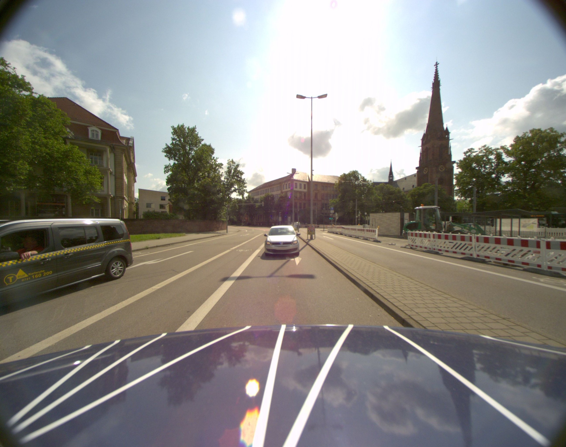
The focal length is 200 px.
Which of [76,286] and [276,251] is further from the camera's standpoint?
[276,251]

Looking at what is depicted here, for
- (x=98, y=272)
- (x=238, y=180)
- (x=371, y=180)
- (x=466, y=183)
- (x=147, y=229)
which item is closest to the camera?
(x=98, y=272)

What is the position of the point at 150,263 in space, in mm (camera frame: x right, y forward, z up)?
(-6053, 9000, -1715)

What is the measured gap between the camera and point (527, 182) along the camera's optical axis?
129ft

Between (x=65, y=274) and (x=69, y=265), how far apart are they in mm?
207

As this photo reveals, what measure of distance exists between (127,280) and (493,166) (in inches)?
2908

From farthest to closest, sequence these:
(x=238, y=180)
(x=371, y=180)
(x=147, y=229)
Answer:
1. (x=371, y=180)
2. (x=238, y=180)
3. (x=147, y=229)

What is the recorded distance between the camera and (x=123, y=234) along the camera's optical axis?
20.5ft

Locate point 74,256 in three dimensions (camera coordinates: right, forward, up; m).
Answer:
(-5.04, 4.78, -0.74)

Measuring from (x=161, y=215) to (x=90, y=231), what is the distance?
28.2 m

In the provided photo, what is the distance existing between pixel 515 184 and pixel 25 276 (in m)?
63.2

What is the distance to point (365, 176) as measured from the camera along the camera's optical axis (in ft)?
232

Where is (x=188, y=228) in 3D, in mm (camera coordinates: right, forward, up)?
(-16339, 33811, -417)

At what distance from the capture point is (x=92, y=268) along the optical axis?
5133mm

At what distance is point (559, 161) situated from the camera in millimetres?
37651

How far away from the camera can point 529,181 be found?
3937 cm

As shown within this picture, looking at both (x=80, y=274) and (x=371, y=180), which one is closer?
(x=80, y=274)

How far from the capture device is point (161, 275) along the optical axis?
6761mm

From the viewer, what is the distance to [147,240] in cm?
1806

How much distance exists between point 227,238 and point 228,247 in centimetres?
981

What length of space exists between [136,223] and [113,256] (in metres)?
26.7

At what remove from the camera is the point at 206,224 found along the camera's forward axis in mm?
37865

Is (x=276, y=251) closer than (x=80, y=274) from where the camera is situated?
No
